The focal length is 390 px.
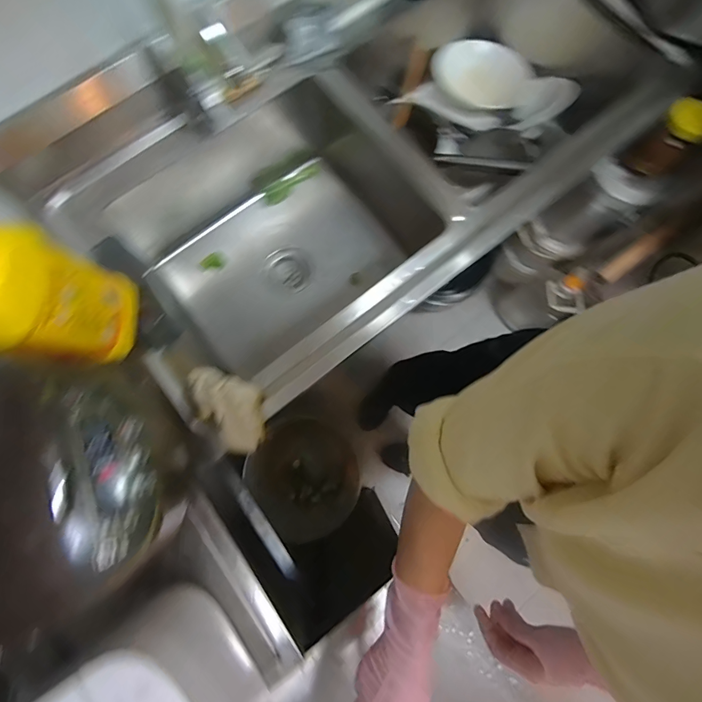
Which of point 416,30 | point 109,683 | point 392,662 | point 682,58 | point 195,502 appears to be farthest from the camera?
point 416,30

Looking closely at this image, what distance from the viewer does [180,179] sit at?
2.706ft

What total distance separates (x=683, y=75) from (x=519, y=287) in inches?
26.37

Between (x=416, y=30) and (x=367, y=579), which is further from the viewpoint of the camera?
(x=416, y=30)

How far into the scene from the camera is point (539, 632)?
467 mm

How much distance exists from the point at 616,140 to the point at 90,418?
110.2 cm

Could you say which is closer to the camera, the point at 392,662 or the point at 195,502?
the point at 392,662

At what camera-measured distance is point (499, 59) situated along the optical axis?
0.937 metres

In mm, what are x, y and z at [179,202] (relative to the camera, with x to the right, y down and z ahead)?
(-395, -342, 853)

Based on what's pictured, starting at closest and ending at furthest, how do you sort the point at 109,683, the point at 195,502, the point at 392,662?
the point at 109,683 < the point at 392,662 < the point at 195,502

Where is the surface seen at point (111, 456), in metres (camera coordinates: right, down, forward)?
(-0.247, 0.106, 0.395)

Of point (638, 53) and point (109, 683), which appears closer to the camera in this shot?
point (109, 683)

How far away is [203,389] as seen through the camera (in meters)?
0.582

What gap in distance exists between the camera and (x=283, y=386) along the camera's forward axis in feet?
2.136

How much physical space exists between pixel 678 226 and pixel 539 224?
30.6 cm

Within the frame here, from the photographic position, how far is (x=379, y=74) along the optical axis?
990 millimetres

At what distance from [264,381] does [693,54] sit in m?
1.031

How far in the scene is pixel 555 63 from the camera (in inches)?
36.71

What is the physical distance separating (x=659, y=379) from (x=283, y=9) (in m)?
0.893

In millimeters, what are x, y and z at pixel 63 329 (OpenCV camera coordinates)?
(-346, -27, 449)

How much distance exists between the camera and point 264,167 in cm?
91.4

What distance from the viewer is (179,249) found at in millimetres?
906

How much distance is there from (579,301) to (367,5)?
946 mm
